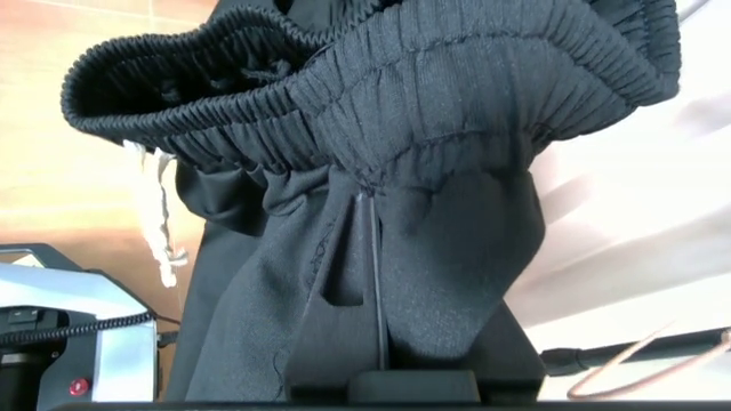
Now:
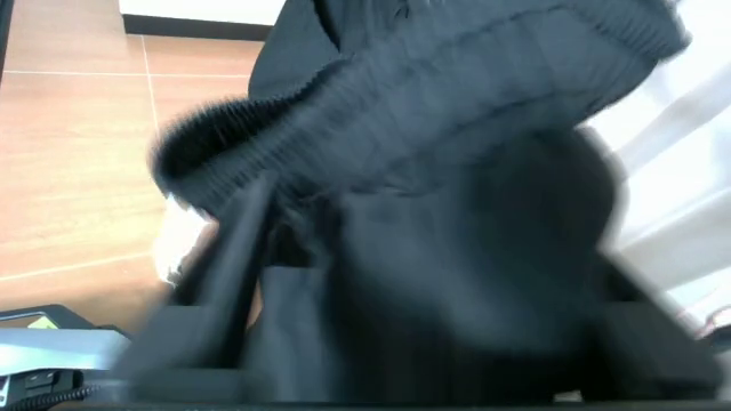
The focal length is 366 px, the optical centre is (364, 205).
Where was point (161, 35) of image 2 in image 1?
out of view
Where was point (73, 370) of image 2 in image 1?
[59, 310]
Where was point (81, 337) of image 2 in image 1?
[69, 278]
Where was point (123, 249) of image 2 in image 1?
[115, 196]
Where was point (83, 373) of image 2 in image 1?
[68, 314]
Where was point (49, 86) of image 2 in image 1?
[46, 17]
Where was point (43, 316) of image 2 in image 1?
[30, 254]
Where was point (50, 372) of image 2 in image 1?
[35, 310]
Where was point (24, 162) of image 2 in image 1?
[16, 95]
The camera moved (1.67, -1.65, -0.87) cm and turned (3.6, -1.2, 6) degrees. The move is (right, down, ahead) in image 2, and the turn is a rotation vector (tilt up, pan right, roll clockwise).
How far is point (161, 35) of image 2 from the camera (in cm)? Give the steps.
In image 1: out of view, so can't triangulate
Depth ~ 153.8 cm
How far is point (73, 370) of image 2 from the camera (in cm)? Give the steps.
In image 1: (59, 310)
Lens distortion: too large to triangulate
Depth ~ 72.3 cm
